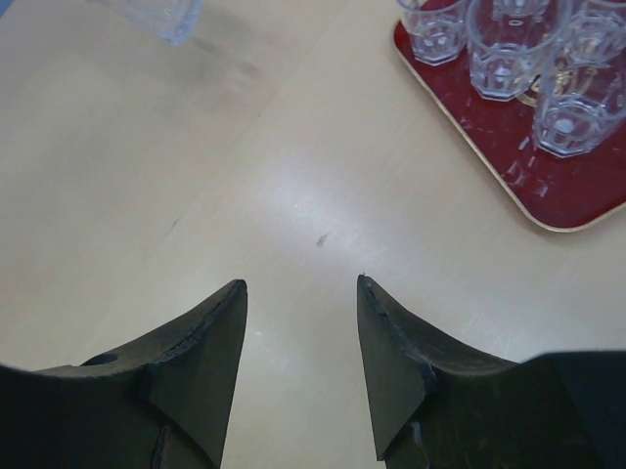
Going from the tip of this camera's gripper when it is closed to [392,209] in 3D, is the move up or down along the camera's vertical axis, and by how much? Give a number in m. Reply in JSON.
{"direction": "up", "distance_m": 0.043}

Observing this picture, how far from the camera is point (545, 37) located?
12.24 inches

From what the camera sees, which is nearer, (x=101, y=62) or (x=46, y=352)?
(x=46, y=352)

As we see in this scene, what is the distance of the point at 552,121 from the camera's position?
29.5 centimetres

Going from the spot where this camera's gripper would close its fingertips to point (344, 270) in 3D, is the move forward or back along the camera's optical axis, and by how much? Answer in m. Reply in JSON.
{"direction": "forward", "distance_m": 0.178}

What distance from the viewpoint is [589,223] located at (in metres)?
0.26

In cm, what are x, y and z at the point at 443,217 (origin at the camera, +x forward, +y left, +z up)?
(31.1, -10.4, 1.6)

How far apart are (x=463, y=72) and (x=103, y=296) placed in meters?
0.41

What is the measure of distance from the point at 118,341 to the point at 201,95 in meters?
0.27

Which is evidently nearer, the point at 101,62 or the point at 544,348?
the point at 544,348

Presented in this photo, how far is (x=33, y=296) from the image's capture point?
17.02 inches

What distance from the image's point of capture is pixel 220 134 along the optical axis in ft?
1.32

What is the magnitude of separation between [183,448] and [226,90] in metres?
0.40

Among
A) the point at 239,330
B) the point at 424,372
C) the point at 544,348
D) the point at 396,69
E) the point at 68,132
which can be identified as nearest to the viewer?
the point at 424,372

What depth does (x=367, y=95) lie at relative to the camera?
0.36 metres

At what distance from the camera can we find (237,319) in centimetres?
12.8

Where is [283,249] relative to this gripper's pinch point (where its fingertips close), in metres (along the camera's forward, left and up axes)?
(0.200, 0.023, 0.008)

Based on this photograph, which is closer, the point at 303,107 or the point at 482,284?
the point at 482,284

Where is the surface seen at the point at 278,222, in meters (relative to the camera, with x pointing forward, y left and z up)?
(0.358, 0.034, 0.014)

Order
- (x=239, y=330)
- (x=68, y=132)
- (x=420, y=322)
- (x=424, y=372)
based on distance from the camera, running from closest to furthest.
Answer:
(x=424, y=372) < (x=420, y=322) < (x=239, y=330) < (x=68, y=132)

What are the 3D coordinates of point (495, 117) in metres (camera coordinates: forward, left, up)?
(0.313, -0.147, 0.098)

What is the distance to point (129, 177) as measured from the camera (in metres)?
0.43

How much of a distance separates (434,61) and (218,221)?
246 mm

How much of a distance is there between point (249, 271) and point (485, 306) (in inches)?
7.86

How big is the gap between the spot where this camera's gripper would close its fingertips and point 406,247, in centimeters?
18.4

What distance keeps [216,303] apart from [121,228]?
35.2 centimetres

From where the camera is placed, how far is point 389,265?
0.32 m
